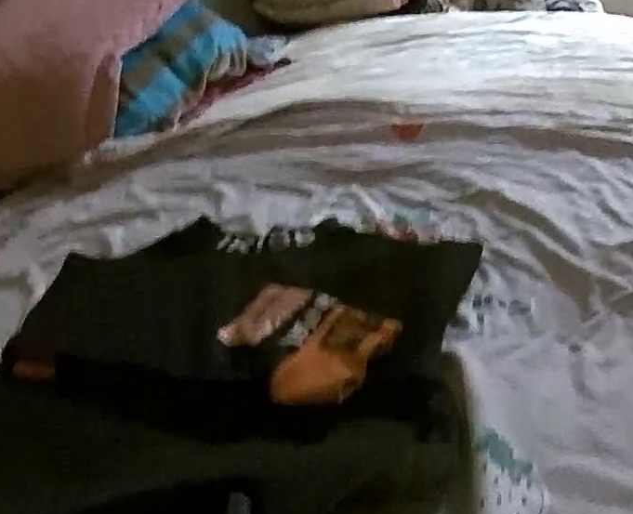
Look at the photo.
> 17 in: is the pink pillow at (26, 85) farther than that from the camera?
Yes
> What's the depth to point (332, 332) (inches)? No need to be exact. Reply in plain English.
The camera is 15 in from point (332, 332).
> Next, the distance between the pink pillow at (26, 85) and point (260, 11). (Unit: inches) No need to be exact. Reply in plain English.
49 in
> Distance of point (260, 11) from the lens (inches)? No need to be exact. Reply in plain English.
75 in.
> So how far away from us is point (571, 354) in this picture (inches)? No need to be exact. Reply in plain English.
I'd say 13 in.
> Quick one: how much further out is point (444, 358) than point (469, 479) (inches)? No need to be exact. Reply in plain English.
Around 4 in, I think.
